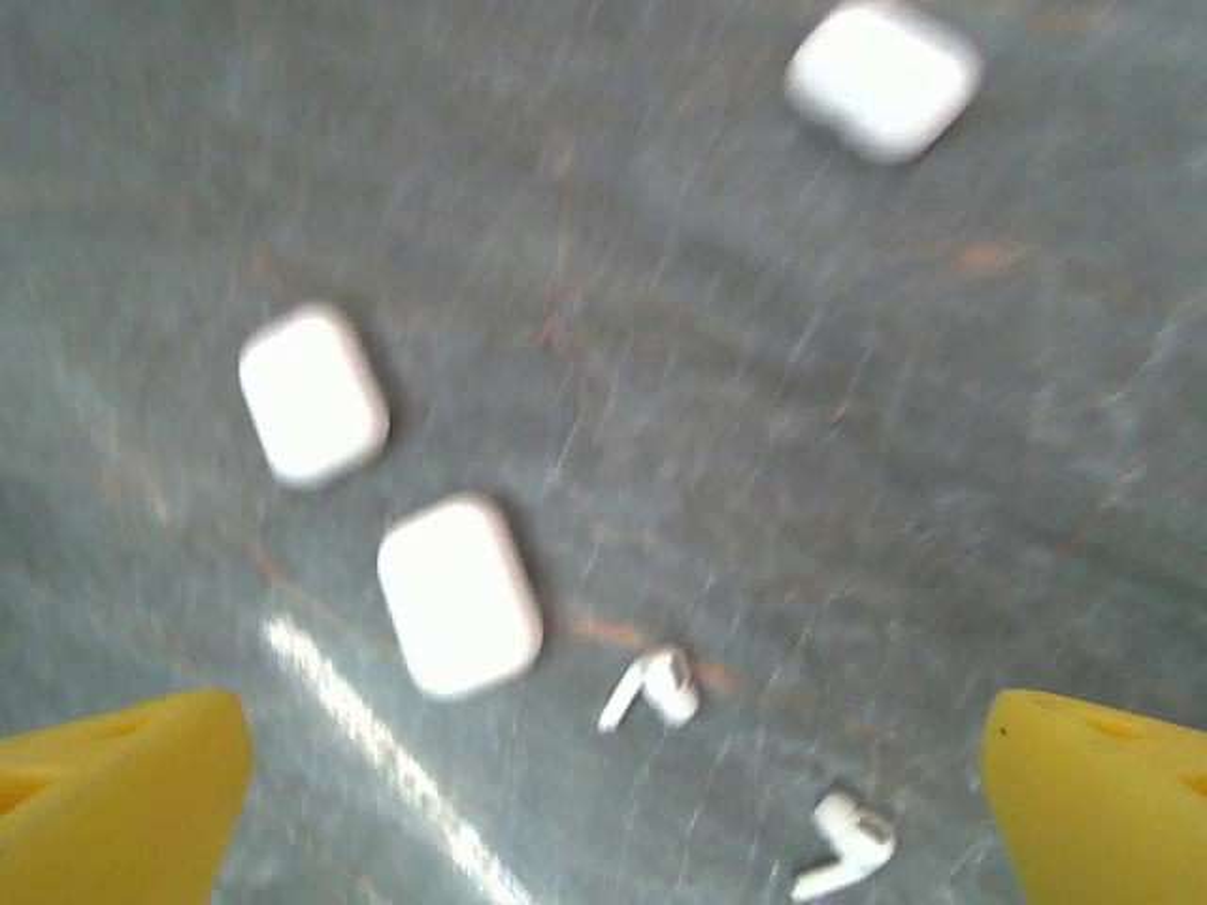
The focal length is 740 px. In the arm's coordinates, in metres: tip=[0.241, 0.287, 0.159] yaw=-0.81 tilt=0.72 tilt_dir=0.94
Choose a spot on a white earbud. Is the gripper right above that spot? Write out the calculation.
White earbud: pixel (661, 674)
Where the gripper would land: (679, 675)
Offset right in the picture ≈ -0.006 m
Offset up in the picture ≈ 0.000 m
Picture right, in the arm's axes = (cos(yaw), sin(yaw)) = (cos(-0.81), sin(-0.81)) = (0.689, -0.724)
Picture up, in the arm's axes = (-sin(yaw), cos(yaw)) = (0.724, 0.689)
Move = offset right × picture right + offset up × picture up = -0.006 × (0.689, -0.724) + 0.000 × (0.724, 0.689) = (-0.004, 0.004) m
New position = tip + move = (0.241, 0.287) + (-0.004, 0.004) = (0.237, 0.291) m
Length of the move = √((-0.004)² + 0.004²) = 0.006 m
Lined up (within 0.02 m)? 0.006 < 0.02, so yes
